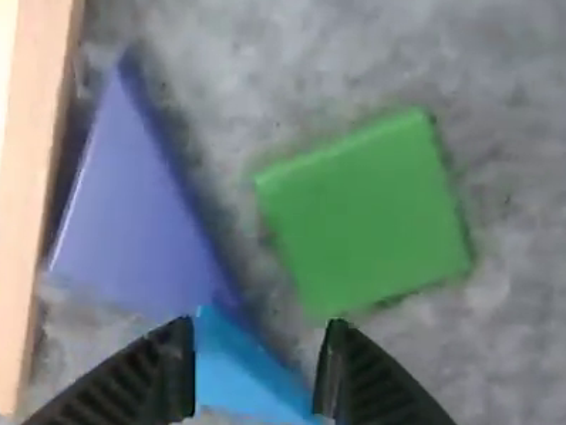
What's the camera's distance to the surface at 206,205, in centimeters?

13.5cm

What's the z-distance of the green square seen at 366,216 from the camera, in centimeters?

13.5cm

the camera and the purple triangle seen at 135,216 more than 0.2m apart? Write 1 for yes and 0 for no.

0

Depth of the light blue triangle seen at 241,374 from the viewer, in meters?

0.136m

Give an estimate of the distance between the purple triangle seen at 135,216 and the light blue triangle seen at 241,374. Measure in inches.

1.6in

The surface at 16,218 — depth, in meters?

0.125m

